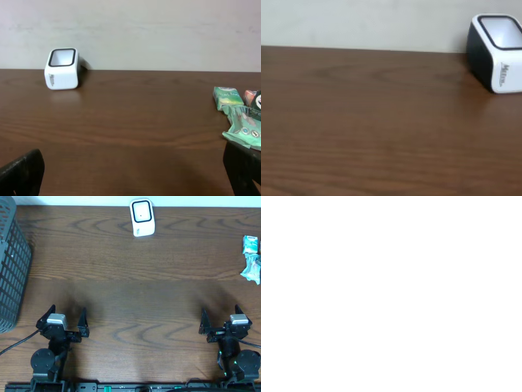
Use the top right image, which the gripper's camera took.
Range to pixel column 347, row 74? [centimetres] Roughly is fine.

53 centimetres

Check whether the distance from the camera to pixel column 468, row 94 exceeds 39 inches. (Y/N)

N

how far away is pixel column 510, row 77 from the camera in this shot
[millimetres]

512 millimetres

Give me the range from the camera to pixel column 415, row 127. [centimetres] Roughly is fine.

42 centimetres

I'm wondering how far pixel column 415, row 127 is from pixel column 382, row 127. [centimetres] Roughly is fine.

4 centimetres

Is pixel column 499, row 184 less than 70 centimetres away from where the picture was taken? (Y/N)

Y

